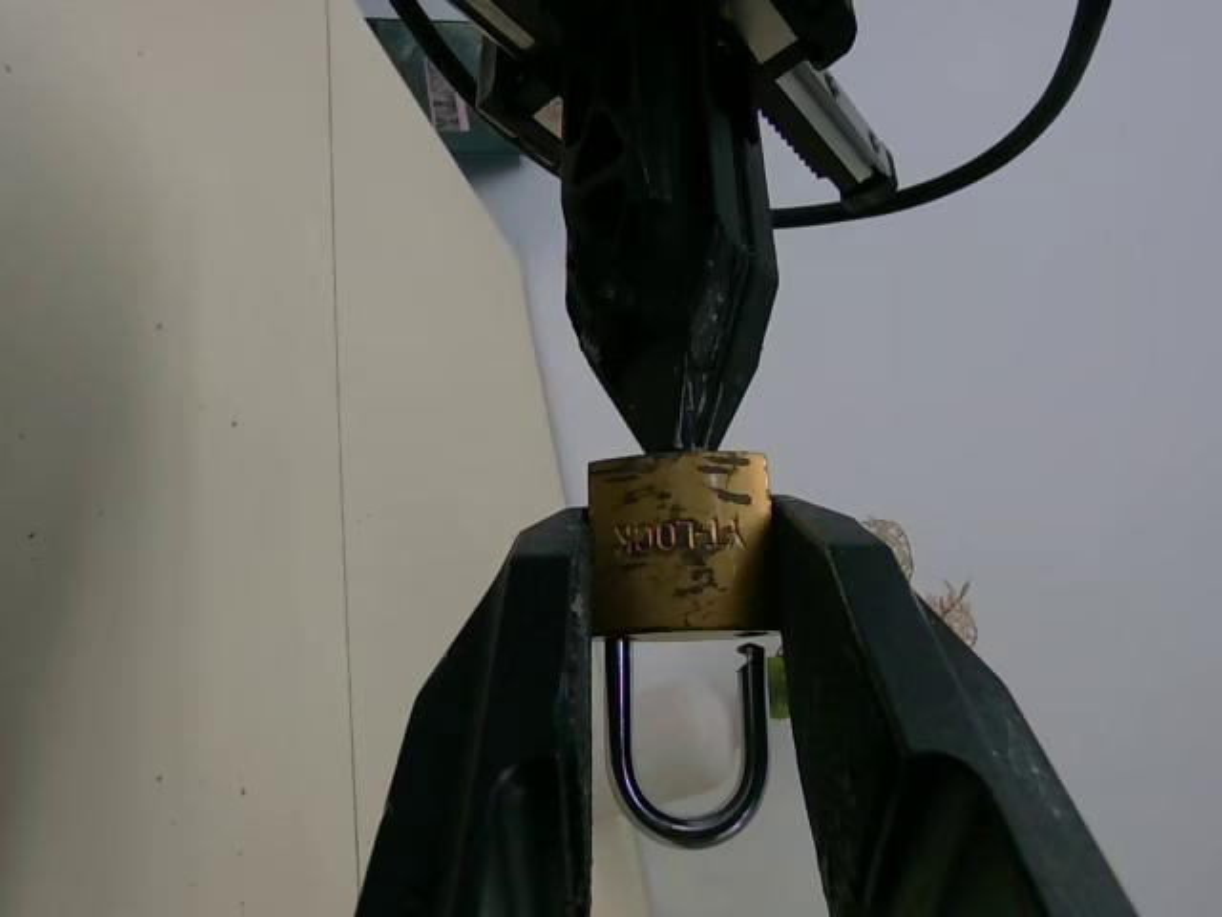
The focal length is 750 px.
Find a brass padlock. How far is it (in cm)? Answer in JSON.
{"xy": [680, 520], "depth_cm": 9.3}
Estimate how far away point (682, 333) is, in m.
0.10
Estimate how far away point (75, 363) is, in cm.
23.9
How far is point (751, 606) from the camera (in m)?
0.09
